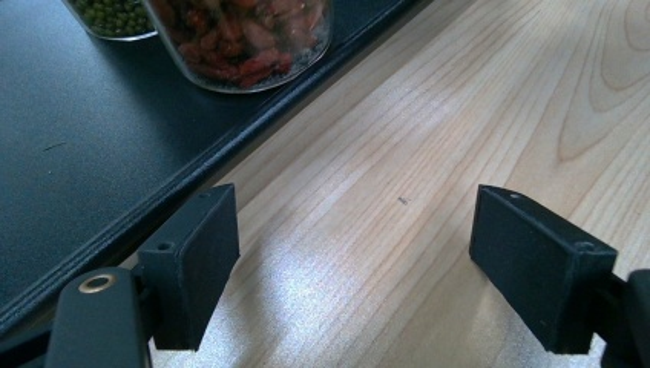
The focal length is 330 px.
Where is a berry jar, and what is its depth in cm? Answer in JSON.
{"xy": [242, 43], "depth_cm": 11.0}
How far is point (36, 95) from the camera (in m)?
0.137
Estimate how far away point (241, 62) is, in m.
0.115
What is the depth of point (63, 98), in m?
0.135
